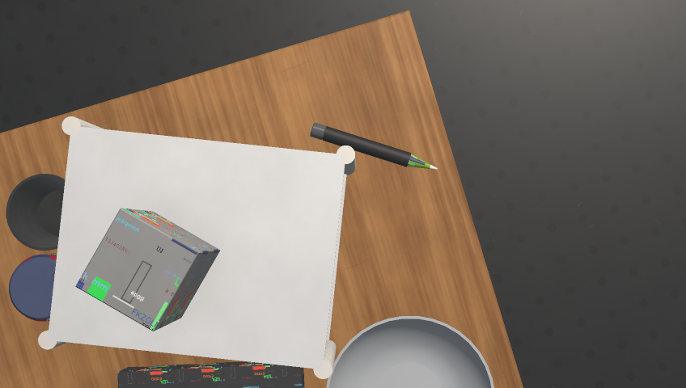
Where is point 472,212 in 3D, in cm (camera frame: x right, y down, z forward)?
(19.8, 2.9, 242.0)

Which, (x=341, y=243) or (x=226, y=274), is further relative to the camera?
(x=341, y=243)

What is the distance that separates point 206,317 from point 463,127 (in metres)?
1.018

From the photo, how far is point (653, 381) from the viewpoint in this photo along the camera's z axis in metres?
2.412

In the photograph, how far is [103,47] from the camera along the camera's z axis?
2431 mm

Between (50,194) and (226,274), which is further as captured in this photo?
(50,194)

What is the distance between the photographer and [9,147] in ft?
5.782

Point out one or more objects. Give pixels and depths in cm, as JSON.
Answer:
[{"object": "marker", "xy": [367, 146], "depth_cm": 174.2}]

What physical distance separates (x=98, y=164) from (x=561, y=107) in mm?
1100

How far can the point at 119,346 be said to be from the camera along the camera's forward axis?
1.479m

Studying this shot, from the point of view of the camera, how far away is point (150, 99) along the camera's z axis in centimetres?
176.2

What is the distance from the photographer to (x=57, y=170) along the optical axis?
176.1 centimetres

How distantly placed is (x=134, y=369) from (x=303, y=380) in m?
0.184

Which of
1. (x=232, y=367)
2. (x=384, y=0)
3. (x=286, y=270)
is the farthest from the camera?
(x=384, y=0)

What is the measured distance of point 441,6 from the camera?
242.8 cm

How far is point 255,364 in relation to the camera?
1707 mm

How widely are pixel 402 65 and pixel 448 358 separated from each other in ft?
1.074

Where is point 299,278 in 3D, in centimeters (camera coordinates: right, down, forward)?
(-4.0, 7.9, 147.9)
